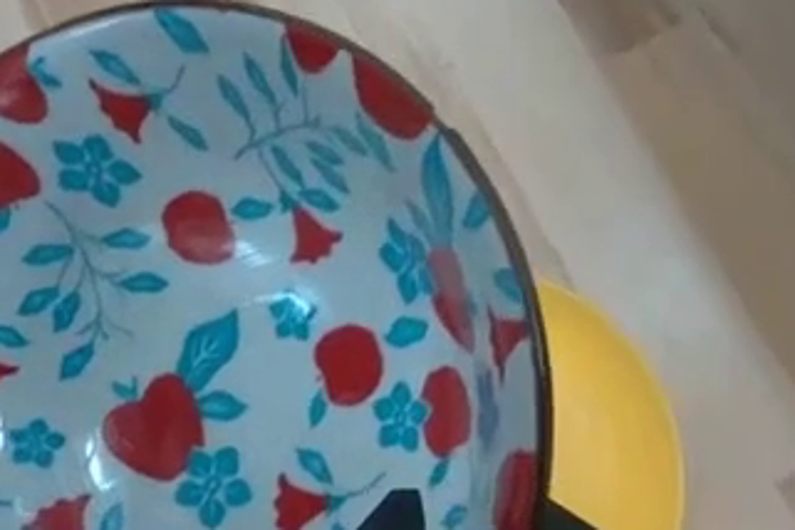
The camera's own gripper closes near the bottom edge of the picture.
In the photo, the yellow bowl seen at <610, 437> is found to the right of the gripper.
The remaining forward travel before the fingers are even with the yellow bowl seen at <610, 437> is 14 centimeters.
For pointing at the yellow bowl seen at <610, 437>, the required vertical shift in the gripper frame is down.
